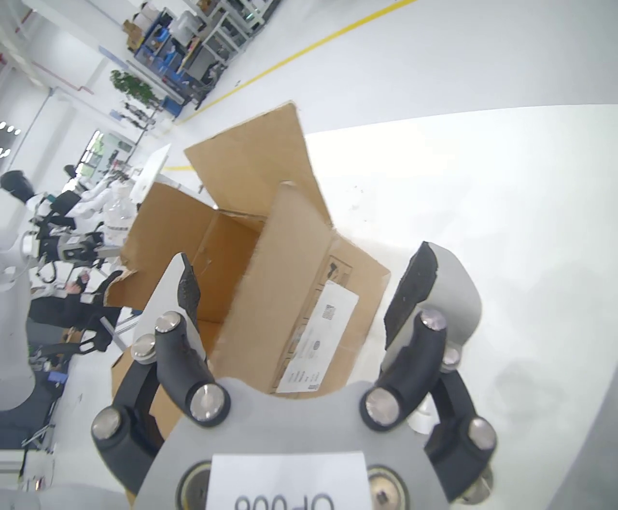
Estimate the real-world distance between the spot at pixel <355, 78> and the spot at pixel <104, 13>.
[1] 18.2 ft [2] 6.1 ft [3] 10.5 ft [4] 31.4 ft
1
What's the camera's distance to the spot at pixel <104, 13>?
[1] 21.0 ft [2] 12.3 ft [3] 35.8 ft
2
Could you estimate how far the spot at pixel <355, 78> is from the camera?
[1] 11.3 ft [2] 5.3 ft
2
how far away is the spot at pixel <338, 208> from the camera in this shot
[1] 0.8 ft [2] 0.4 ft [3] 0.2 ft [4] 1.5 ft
4
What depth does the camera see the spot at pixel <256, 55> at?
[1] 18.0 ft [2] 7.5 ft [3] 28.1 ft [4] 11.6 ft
4
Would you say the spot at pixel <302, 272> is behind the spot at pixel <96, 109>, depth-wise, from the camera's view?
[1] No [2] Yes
1
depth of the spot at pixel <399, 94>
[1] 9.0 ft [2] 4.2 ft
2
